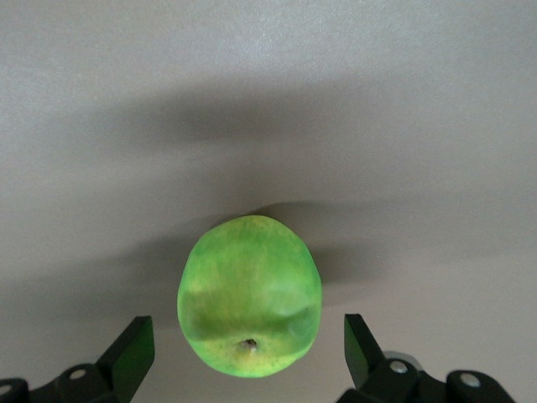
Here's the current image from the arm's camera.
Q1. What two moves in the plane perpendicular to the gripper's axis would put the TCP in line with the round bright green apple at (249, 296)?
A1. right: 0.0 inches, up: 0.7 inches

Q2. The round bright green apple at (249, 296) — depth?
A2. ~5.9 inches

